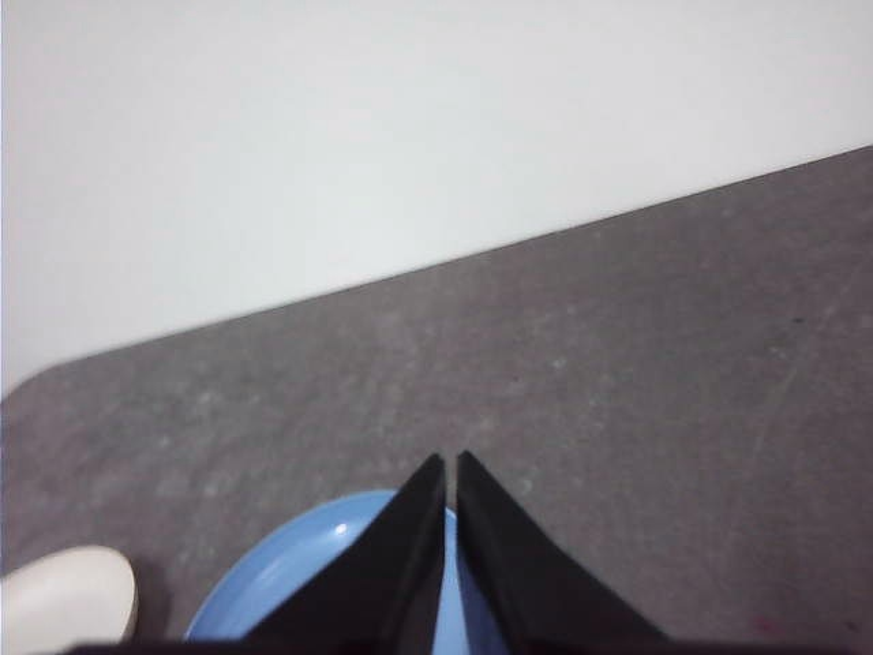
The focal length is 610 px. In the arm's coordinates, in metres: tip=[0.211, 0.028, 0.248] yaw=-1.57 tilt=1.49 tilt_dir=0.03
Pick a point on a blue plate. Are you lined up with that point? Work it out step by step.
Blue plate: at (277, 566)
Spot straight below the gripper: below the image
Offset right in the image ~ -0.205 m
Offset up in the image ~ 0.212 m
Image right, in the arm's axes = (cos(yaw), sin(yaw)) = (cos(-1.57), sin(-1.57)) = (0.001, -1.000)
Image up, in the arm's axes = (-sin(yaw), cos(yaw)) = (1.000, 0.001)
Move = offset right * image right + offset up * image up = -0.205 * (0.001, -1.000) + 0.212 * (1.000, 0.001) = (0.212, 0.205) m
Target = tip + move = (0.211, 0.028) + (0.212, 0.205) = (0.423, 0.233) m
Distance to move = sqrt(0.212**2 + 0.205**2) = 0.295 m
Lined up (within 0.02 m)? 0.295 >= 0.02, so no
